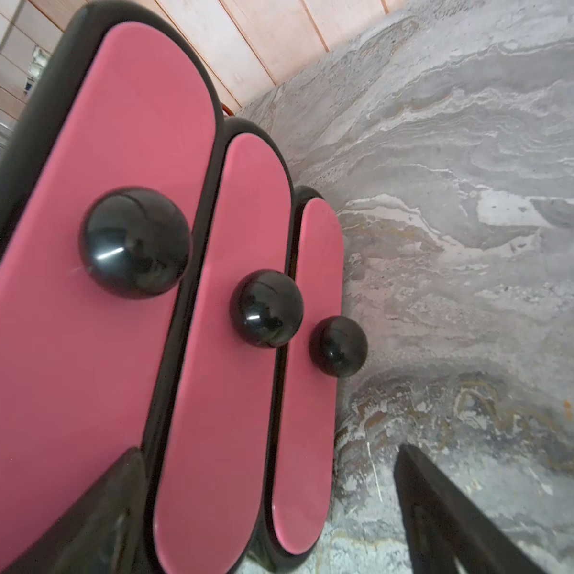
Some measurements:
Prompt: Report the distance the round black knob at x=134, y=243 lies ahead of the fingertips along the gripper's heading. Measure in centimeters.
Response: 1.8 cm.

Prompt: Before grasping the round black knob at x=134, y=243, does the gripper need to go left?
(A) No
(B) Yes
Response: (B)

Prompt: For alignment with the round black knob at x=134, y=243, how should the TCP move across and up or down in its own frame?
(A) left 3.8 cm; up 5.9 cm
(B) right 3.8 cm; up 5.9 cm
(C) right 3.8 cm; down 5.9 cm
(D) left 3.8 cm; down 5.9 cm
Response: (A)

